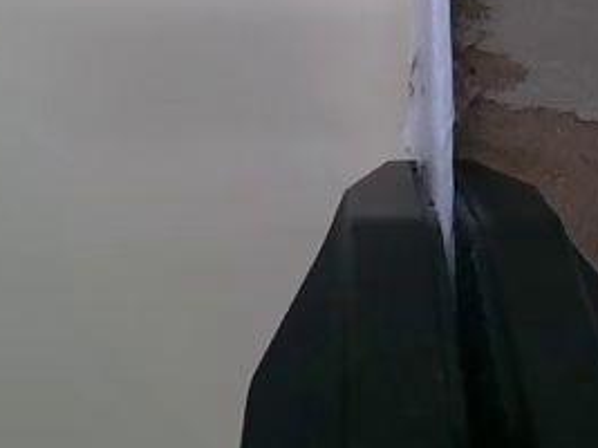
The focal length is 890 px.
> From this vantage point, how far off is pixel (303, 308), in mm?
It's 72 mm away.
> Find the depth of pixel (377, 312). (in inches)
It's about 2.7 in away.
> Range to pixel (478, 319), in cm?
Roughly 7.0 cm.
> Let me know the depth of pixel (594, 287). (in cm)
I'd estimate 7.2 cm.
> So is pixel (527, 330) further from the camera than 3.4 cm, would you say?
Yes.
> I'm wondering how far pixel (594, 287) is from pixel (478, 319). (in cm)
I get 1.1 cm.
